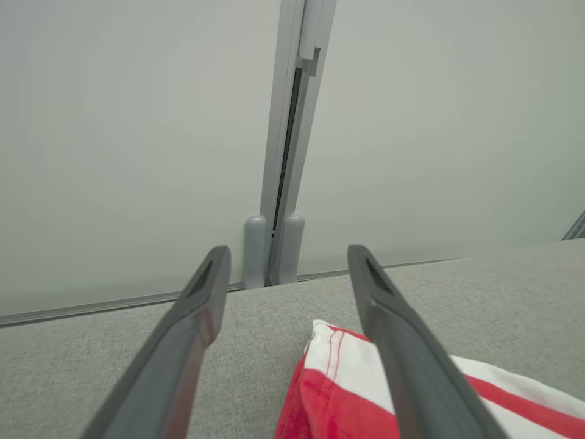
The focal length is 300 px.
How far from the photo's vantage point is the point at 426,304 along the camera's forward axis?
21.8 cm

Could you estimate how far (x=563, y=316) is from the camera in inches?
9.28

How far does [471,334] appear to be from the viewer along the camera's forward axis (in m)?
0.20

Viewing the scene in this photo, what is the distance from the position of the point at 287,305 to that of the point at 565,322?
229 mm

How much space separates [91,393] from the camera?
0.14 m

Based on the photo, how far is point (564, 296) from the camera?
0.856 feet

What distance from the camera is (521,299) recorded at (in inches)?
9.66

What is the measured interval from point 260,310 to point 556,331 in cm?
22.9

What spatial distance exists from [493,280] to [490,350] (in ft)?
0.30

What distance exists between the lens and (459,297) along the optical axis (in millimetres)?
232

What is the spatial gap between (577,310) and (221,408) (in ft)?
1.00

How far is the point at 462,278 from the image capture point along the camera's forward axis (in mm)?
254

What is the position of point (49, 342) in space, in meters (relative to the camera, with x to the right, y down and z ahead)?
(-0.138, 0.070, 0.163)

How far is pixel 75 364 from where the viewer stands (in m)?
0.15

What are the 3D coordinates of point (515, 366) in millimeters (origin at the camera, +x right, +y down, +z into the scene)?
(145, 95, 183)

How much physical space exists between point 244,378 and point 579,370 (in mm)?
226

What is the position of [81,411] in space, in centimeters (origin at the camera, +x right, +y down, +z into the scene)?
(-9.8, 9.0, 13.3)
